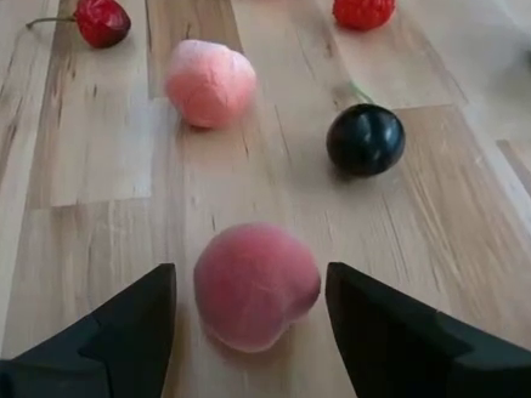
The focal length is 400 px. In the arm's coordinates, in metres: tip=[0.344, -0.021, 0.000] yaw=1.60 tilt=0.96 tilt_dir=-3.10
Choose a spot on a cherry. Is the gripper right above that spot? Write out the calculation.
Cherry: pixel (101, 18)
Where the gripper would land: (257, 278)
Gap right in the picture ≈ -0.063 m
Gap up in the picture ≈ 0.118 m
Picture right, in the arm's axes = (cos(yaw), sin(yaw)) = (cos(1.60), sin(1.60)) = (-0.029, 1.000)
Picture up, in the arm's axes = (-sin(yaw), cos(yaw)) = (-1.000, -0.029)
Move = gap right × picture right + gap up × picture up = -0.063 × (-0.029, 1.000) + 0.118 × (-1.000, -0.029) = (-0.116, -0.066) m
New position = tip + move = (0.344, -0.021) + (-0.116, -0.066) = (0.228, -0.087) m
Distance to move = √((-0.116)² + (-0.066)²) = 0.133 m
Lined up (within 0.02 m)? 0.133 ≥ 0.02, so no
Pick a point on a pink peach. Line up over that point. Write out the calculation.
Pink peach: pixel (256, 285)
Where the gripper would land: (257, 278)
Gap right in the picture ≈ -0.001 m
Gap up in the picture ≈ -0.007 m
Picture right, in the arm's axes = (cos(yaw), sin(yaw)) = (cos(1.60), sin(1.60)) = (-0.029, 1.000)
Picture up, in the arm's axes = (-sin(yaw), cos(yaw)) = (-1.000, -0.029)
Move = gap right × picture right + gap up × picture up = -0.001 × (-0.029, 1.000) + (-0.007) × (-1.000, -0.029) = (0.007, -0.001) m
New position = tip + move = (0.344, -0.021) + (0.007, -0.001) = (0.351, -0.022) m
Distance to move = √(0.007² + (-0.001)²) = 0.007 m
Lined up already (within 0.02 m)? 0.007 < 0.02, so yes
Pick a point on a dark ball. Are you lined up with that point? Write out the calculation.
Dark ball: pixel (366, 137)
Where the gripper would land: (257, 278)
Gap right in the picture ≈ 0.037 m
Gap up in the picture ≈ 0.045 m
Picture right, in the arm's axes = (cos(yaw), sin(yaw)) = (cos(1.60), sin(1.60)) = (-0.029, 1.000)
Picture up, in the arm's axes = (-sin(yaw), cos(yaw)) = (-1.000, -0.029)
Move = gap right × picture right + gap up × picture up = 0.037 × (-0.029, 1.000) + 0.045 × (-1.000, -0.029) = (-0.046, 0.036) m
New position = tip + move = (0.344, -0.021) + (-0.046, 0.036) = (0.298, 0.015) m
Distance to move = √((-0.046)² + 0.036²) = 0.058 m
Lined up (within 0.02 m)? 0.058 ≥ 0.02, so no
